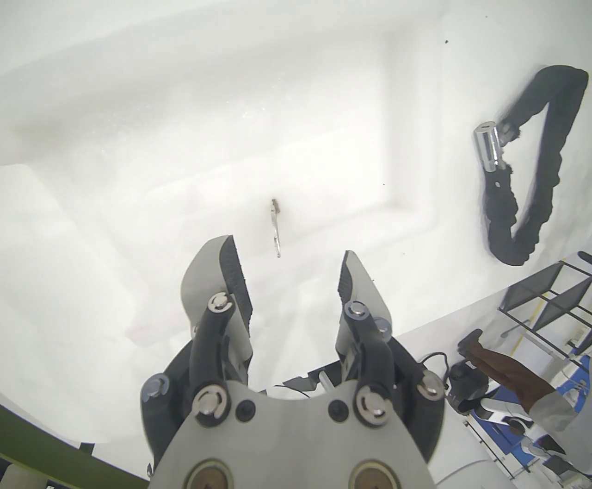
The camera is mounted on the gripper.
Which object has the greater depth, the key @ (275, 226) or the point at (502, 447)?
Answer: the point at (502, 447)
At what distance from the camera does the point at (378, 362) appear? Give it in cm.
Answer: 7.0 cm
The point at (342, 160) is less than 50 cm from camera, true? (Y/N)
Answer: Y
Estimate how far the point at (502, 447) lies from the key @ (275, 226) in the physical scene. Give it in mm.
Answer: 4239 mm
